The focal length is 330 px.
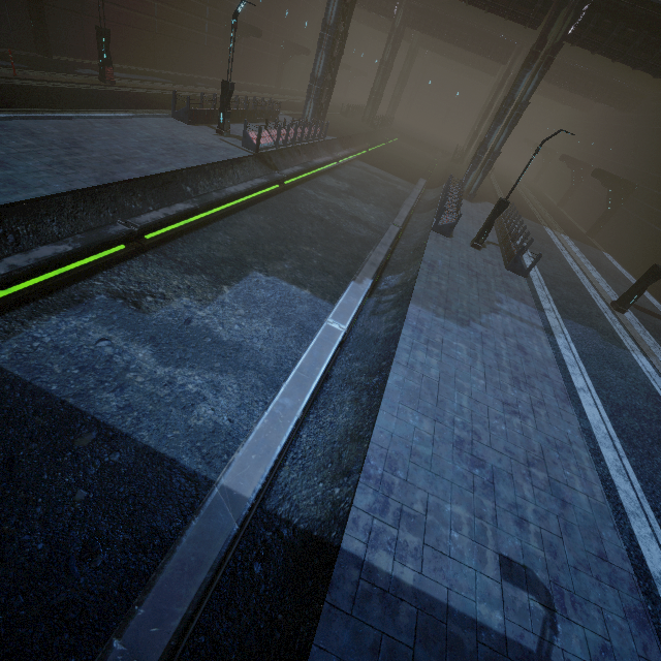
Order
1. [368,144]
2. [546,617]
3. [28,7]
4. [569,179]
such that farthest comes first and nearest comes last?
[569,179] → [368,144] → [28,7] → [546,617]

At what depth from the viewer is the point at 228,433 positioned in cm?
650

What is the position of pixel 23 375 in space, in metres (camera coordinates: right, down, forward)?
(-5.68, 0.83, 6.11)

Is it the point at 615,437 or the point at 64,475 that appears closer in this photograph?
the point at 64,475

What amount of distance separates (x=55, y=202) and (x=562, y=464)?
14102mm

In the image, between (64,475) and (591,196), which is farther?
(591,196)

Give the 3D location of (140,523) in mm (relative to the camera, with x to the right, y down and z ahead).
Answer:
(-2863, 2910, 4992)

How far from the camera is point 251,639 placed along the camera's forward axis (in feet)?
13.7

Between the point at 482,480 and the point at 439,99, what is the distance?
83.3m

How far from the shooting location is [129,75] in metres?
21.9

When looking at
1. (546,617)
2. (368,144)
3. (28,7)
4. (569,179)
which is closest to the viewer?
(546,617)

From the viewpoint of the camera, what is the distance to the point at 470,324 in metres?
10.6

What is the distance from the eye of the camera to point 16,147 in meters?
10.1

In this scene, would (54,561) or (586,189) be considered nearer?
(54,561)

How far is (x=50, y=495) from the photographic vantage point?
4906 millimetres

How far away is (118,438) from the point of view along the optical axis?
5.80 meters

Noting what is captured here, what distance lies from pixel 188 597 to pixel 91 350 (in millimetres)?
5232

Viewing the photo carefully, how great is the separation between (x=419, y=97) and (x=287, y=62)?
38.9m

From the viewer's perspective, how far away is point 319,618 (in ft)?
13.0

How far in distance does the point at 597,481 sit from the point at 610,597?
2.44 m

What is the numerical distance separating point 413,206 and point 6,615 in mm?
22264

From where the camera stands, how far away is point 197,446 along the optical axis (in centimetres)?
612

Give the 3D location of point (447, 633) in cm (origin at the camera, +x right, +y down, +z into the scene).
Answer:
(149, 387, 421)
